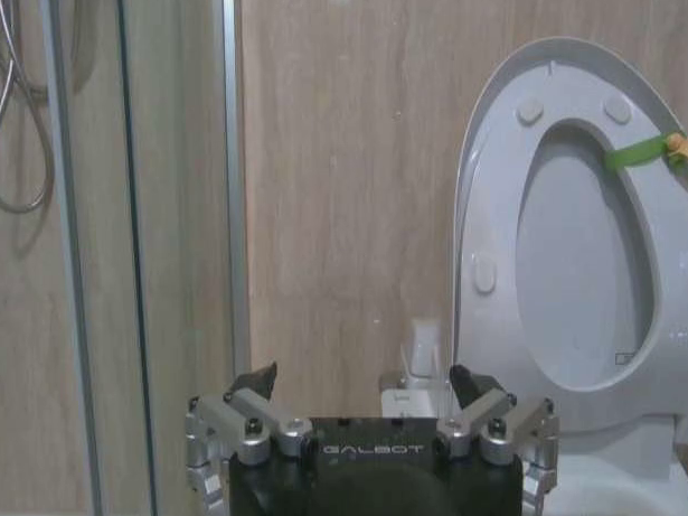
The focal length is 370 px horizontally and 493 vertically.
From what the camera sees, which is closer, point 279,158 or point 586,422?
point 586,422

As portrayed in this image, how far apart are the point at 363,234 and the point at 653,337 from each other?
0.55m

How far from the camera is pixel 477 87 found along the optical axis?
804mm

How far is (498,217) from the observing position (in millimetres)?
525

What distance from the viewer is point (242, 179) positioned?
0.83 metres

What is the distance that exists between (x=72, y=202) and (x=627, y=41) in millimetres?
1084

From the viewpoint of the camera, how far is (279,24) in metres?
0.81

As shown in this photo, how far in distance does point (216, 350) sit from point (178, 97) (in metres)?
0.41

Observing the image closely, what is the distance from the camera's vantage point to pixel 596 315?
22.55 inches

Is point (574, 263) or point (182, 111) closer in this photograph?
point (574, 263)

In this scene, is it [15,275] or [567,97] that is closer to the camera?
[567,97]

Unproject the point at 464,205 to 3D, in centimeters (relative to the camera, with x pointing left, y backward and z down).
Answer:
(-18.4, -54.5, -5.9)

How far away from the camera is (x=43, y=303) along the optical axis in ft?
2.87

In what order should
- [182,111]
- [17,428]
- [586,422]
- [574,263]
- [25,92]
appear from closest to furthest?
[586,422], [574,263], [182,111], [25,92], [17,428]

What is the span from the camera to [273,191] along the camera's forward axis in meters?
0.85

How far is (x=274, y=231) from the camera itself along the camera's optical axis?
86.3 cm

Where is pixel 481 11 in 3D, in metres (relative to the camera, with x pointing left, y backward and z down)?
(-0.303, -0.789, -0.405)

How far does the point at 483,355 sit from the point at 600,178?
28.6cm

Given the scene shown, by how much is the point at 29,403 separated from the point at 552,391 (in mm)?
1142

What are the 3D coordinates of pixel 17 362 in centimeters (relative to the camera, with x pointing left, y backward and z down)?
(78.7, -88.7, 18.8)

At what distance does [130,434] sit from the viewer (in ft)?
2.90

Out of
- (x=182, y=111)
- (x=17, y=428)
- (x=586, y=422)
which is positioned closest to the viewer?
(x=586, y=422)

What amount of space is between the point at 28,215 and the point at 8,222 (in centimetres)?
4.8
